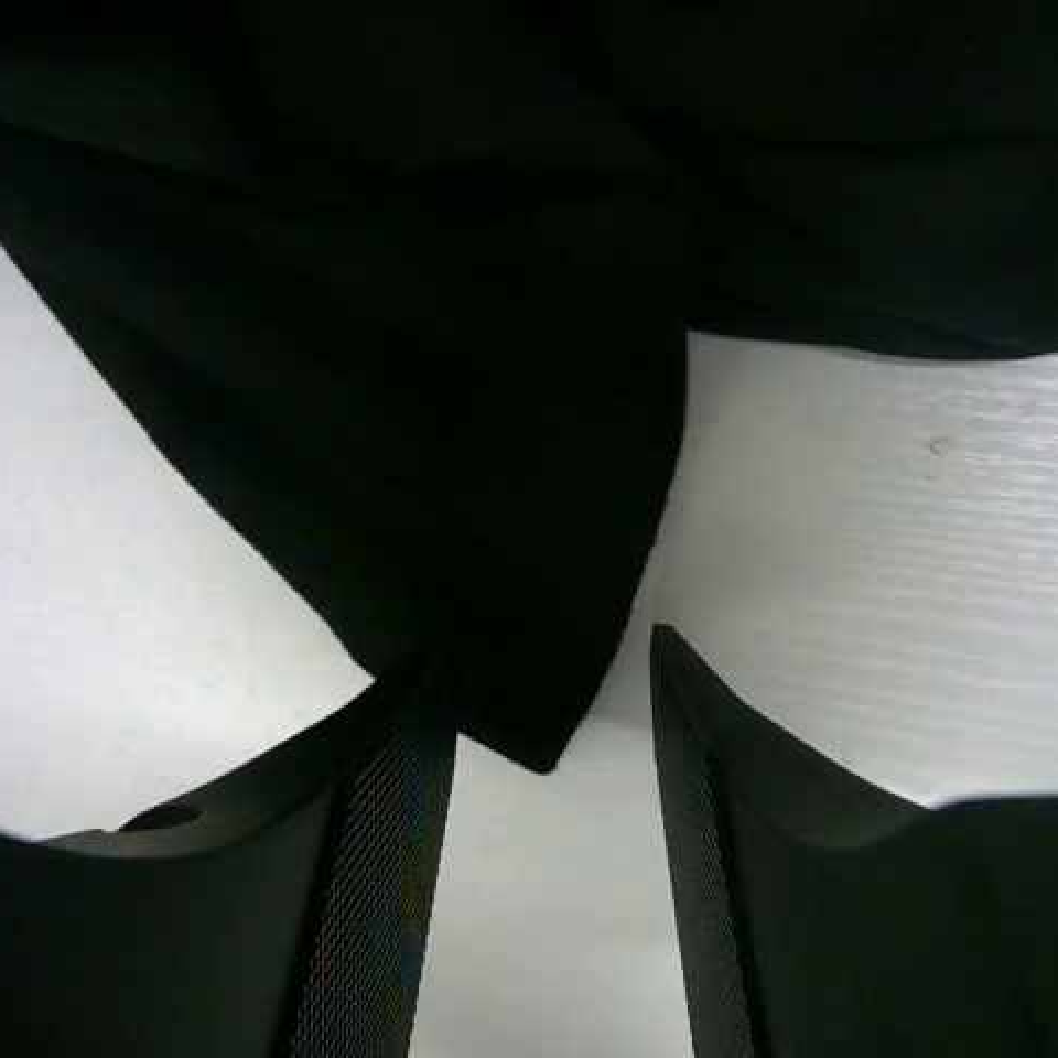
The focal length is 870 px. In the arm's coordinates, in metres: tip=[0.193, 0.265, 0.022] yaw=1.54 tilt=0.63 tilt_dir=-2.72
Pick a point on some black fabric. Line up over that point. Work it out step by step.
Black fabric: at (389, 254)
Going straight down, the gripper lands at: (554, 647)
Gap right in the image ≈ -0.021 m
Gap up in the image ≈ 0.065 m
Image right, in the arm's axes = (cos(yaw), sin(yaw)) = (cos(1.54), sin(1.54)) = (0.031, 1.000)
Image up, in the arm's axes = (-sin(yaw), cos(yaw)) = (-1.000, 0.031)
Move = gap right * image right + gap up * image up = -0.021 * (0.031, 1.000) + 0.065 * (-1.000, 0.031) = (-0.066, -0.019) m
New position = tip + move = (0.193, 0.265) + (-0.066, -0.019) = (0.127, 0.246) m
Distance to move = sqrt((-0.066)^2 + (-0.019)^2) = 0.069 m
Lined up before the move (within 0.02 m)? 0.069 >= 0.02, so no
